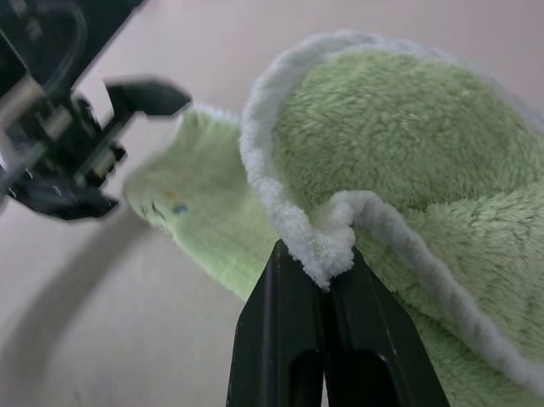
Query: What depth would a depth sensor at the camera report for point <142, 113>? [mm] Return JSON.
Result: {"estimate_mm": 247}
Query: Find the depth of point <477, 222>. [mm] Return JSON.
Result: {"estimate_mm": 93}
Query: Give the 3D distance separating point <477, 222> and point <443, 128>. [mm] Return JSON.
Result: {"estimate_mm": 27}
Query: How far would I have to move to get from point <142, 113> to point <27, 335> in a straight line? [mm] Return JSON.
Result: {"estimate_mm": 207}
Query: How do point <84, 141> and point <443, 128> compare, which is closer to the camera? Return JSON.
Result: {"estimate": "point <443, 128>"}
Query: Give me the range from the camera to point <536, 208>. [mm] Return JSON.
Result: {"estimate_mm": 92}
